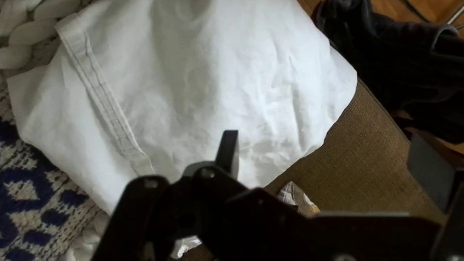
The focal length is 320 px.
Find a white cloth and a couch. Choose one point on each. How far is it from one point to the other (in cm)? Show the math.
White cloth: at (191, 58), depth: about 22.5 cm
Couch: at (356, 157), depth: about 48.1 cm
Gap across the image: about 22.1 cm
Depth gap = 48.1 - 22.5 = 25.6 cm
Total distance = sqrt(gap across the image^2 + depth gap^2) = sqrt(22.1^2 + 25.6^2) = 33.8 cm
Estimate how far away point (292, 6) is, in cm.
29.2
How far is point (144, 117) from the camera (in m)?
0.231
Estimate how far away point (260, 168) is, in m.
0.332
